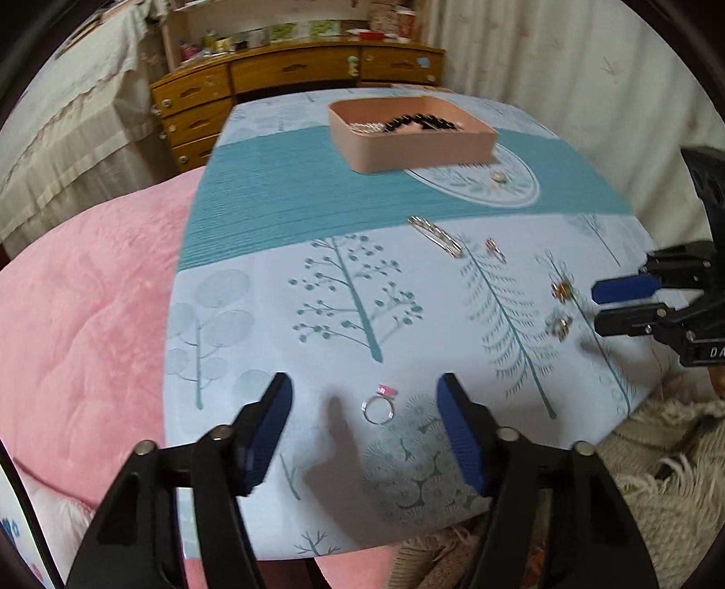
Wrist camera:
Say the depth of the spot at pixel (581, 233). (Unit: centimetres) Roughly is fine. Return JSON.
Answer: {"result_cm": 25}
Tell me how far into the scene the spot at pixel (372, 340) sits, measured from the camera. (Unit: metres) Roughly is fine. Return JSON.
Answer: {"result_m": 0.17}
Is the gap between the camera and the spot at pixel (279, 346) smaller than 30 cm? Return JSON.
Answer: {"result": true}
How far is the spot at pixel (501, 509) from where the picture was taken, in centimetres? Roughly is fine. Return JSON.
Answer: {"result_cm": 4}
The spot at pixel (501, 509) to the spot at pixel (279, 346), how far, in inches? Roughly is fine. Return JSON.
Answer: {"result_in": 6}
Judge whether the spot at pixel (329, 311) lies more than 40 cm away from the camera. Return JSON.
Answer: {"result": false}
